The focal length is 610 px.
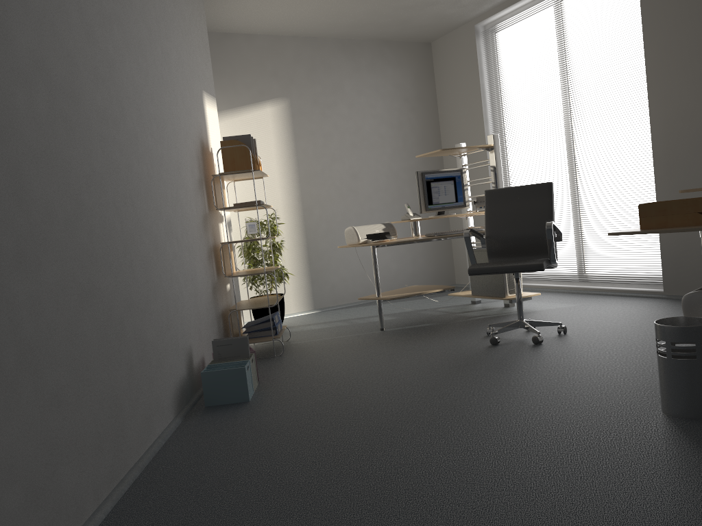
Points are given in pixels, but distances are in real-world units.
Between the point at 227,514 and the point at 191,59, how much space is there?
11.5 feet

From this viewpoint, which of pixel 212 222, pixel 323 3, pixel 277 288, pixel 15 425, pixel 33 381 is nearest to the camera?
pixel 15 425

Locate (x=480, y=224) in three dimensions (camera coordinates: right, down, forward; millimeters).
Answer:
(1492, -447, 7017)

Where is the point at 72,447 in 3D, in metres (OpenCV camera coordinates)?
(-0.90, 0.60, 1.97)

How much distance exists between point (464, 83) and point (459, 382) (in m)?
4.63

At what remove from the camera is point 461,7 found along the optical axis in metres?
6.24

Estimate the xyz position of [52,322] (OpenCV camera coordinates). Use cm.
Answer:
(-95, 19, 193)

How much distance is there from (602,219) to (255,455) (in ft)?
14.5

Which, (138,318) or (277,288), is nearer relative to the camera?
(138,318)

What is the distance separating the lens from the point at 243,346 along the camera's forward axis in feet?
11.8

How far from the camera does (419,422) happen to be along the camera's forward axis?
8.83 feet

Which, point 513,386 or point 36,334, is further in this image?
point 513,386

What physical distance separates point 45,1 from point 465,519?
2.23 metres

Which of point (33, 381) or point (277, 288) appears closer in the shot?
point (33, 381)

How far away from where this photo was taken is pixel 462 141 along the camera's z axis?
280 inches

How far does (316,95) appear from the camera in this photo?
6.66m

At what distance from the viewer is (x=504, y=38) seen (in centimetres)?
639

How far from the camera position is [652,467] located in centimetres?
199

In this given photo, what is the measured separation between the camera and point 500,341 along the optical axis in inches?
160

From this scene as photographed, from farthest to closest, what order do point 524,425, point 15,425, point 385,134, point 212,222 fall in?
point 385,134 > point 212,222 > point 524,425 > point 15,425

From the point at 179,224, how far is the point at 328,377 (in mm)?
1279

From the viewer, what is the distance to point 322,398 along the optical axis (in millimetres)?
3245

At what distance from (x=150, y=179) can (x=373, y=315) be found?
3214 mm
